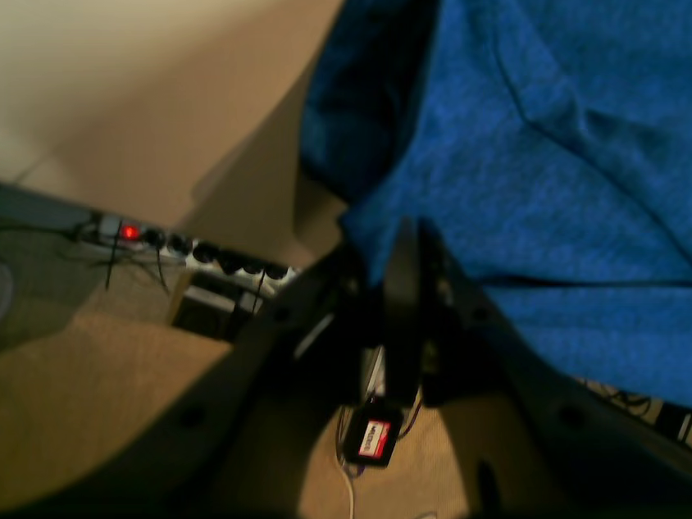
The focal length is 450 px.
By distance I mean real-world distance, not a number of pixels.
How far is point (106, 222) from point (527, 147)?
775 mm

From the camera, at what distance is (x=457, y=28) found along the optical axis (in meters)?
0.126

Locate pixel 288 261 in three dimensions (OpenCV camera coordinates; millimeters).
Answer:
(-18, 1, 144)

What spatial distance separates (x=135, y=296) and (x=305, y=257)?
815mm

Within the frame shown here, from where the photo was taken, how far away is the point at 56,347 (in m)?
0.852

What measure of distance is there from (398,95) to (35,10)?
0.093 metres

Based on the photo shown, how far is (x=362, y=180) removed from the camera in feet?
0.424

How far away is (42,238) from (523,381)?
3.038ft

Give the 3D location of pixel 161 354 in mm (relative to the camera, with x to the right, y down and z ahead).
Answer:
(-353, 185, 894)

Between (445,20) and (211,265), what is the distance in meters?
0.753

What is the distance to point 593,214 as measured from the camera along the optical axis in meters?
0.139

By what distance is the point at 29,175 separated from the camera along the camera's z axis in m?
0.125

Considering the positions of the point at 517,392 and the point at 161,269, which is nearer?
the point at 517,392

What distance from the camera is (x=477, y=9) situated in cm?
12.6

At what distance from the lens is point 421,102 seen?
0.400ft

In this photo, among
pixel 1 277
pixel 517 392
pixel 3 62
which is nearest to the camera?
pixel 517 392

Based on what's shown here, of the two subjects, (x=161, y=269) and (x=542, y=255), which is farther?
(x=161, y=269)

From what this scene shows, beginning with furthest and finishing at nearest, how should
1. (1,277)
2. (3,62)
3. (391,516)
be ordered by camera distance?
1. (391,516)
2. (1,277)
3. (3,62)

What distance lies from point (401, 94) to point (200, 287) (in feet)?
2.616

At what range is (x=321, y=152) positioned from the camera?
134mm

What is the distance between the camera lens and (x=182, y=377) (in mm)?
911

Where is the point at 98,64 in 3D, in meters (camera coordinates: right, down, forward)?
(-0.064, -0.051, 0.124)

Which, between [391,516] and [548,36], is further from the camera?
[391,516]
